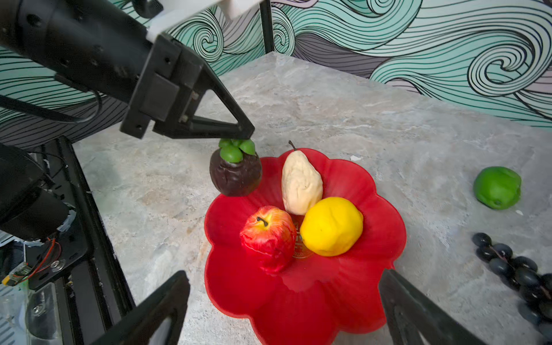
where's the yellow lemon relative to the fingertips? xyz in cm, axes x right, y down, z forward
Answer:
[5.8, 1.8, 14.1]
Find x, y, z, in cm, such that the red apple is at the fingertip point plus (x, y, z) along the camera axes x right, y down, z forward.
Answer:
[-1.6, 1.6, 12.9]
